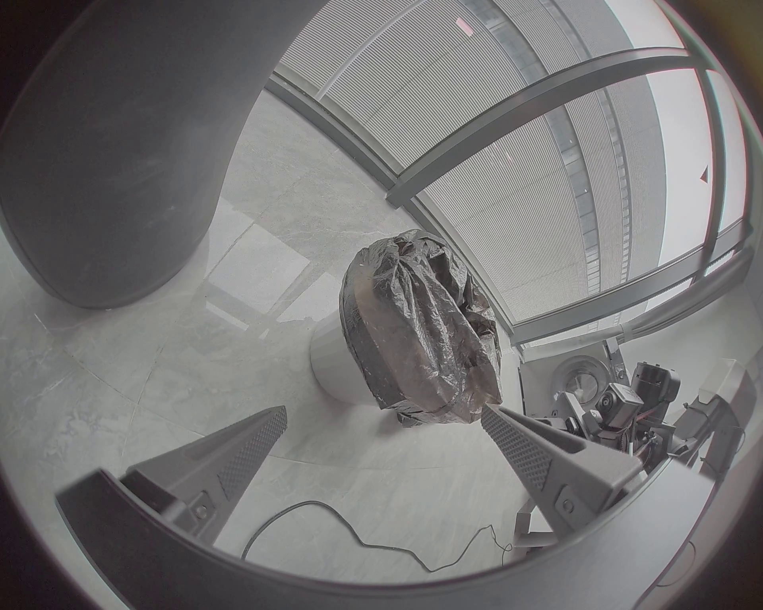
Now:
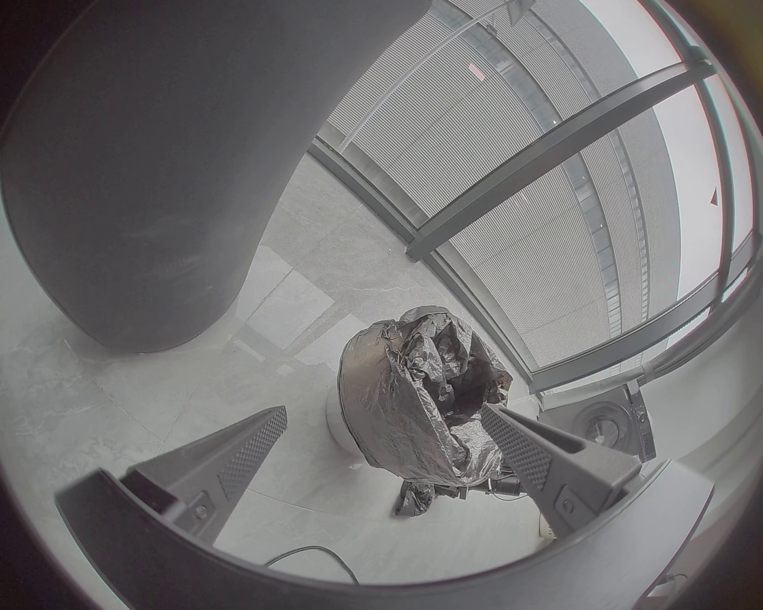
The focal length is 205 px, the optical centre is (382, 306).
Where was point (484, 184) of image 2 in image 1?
[467, 129]
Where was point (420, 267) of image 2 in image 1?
[401, 214]
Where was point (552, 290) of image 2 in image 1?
[534, 243]
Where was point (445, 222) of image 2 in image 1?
[426, 166]
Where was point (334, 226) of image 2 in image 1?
[308, 169]
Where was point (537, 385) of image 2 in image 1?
[517, 338]
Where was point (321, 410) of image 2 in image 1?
[304, 354]
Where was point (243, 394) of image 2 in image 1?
[218, 341]
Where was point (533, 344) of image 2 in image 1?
[513, 298]
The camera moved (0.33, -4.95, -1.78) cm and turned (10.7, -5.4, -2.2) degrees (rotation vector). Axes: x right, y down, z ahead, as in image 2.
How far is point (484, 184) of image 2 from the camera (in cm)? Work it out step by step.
Match in image 1: (467, 129)
Lens distortion: too large to triangulate
Estimated depth ≈ 63.8 cm
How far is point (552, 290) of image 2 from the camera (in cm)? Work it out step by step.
Match in image 1: (534, 243)
Lens distortion: too large to triangulate
Estimated depth ≈ 90.7 cm
